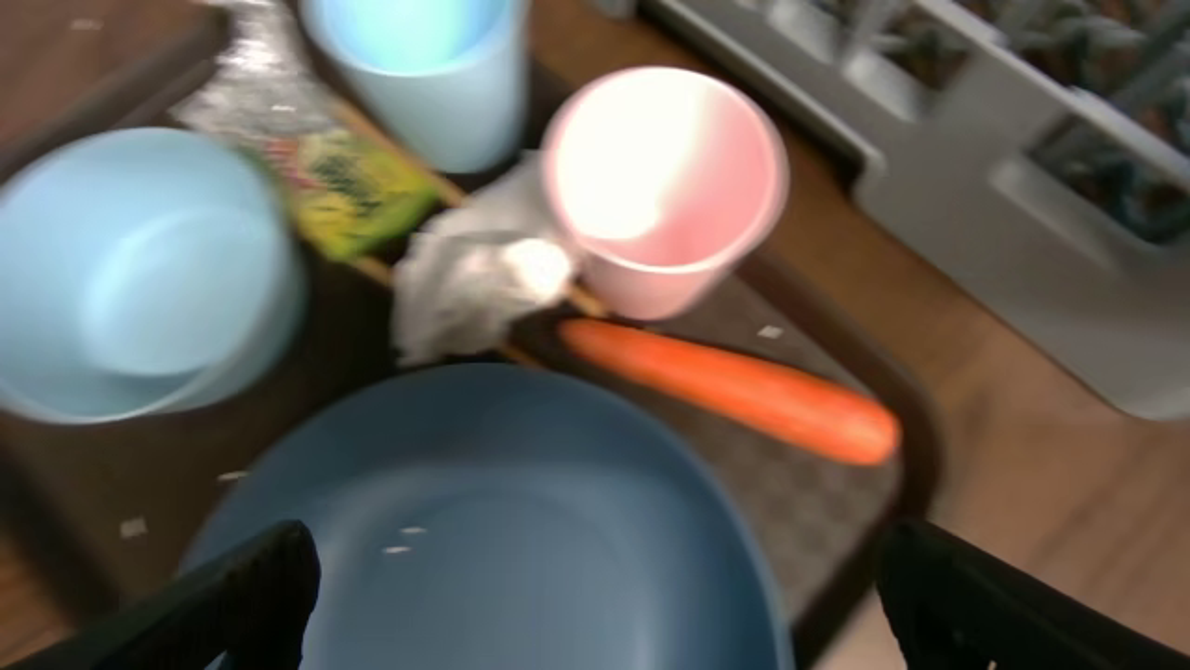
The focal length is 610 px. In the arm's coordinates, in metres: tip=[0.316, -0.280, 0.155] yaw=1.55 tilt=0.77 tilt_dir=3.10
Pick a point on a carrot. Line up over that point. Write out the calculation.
Carrot: at (787, 402)
Going straight down, the gripper lands at: (585, 538)
Error right in the picture ≈ 0.077 m
Error up in the picture ≈ 0.051 m
Picture right, in the arm's axes = (cos(yaw), sin(yaw)) = (cos(1.55), sin(1.55)) = (0.021, 1.000)
Picture up, in the arm's axes = (-sin(yaw), cos(yaw)) = (-1.000, 0.021)
Move = error right × picture right + error up × picture up = 0.077 × (0.021, 1.000) + 0.051 × (-1.000, 0.021) = (-0.049, 0.078) m
Goal = tip + move = (0.316, -0.280) + (-0.049, 0.078) = (0.267, -0.202) m
Length of the move = √((-0.049)² + 0.078²) = 0.092 m
Lined up already (within 0.02 m)? 0.092 ≥ 0.02, so no
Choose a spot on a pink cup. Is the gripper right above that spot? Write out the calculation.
Pink cup: at (666, 166)
Going straight down, the gripper lands at: (585, 538)
Error right in the picture ≈ 0.028 m
Error up in the picture ≈ 0.138 m
Picture right, in the arm's axes = (cos(yaw), sin(yaw)) = (cos(1.55), sin(1.55)) = (0.021, 1.000)
Picture up, in the arm's axes = (-sin(yaw), cos(yaw)) = (-1.000, 0.021)
Move = error right × picture right + error up × picture up = 0.028 × (0.021, 1.000) + 0.138 × (-1.000, 0.021) = (-0.137, 0.031) m
Goal = tip + move = (0.316, -0.280) + (-0.137, 0.031) = (0.179, -0.249) m
Length of the move = √((-0.137)² + 0.031²) = 0.140 m
Lined up (within 0.02 m)? 0.140 ≥ 0.02, so no
